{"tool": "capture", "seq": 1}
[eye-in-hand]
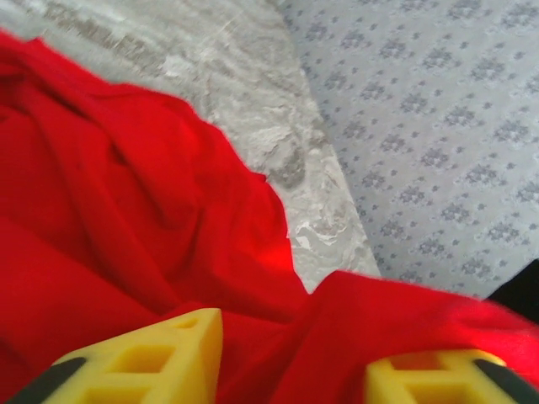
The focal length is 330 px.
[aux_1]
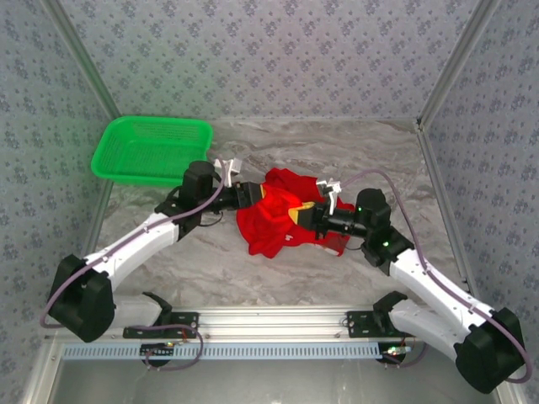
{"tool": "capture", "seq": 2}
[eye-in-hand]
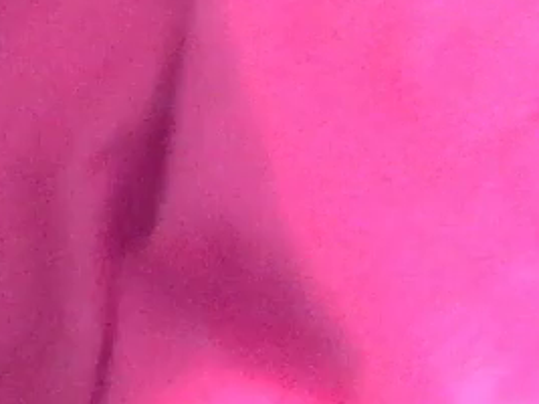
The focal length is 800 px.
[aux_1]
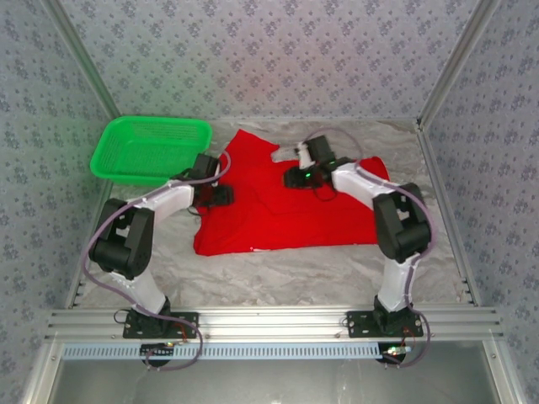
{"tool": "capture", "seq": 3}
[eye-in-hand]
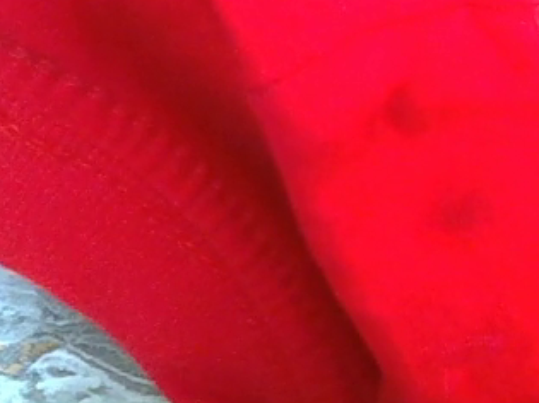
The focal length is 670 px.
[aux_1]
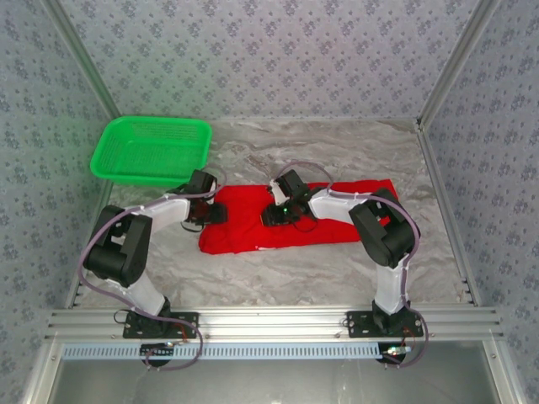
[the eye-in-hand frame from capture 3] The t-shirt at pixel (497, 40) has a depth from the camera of 7.9 centimeters.
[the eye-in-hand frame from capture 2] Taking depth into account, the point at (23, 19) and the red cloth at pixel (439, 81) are 7.0 centimeters apart.
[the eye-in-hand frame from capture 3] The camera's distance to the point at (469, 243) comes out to 8.1 centimeters.
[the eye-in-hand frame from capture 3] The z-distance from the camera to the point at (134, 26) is 8.0 centimeters.
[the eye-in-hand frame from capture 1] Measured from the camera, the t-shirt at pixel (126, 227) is 23.0 centimeters away.
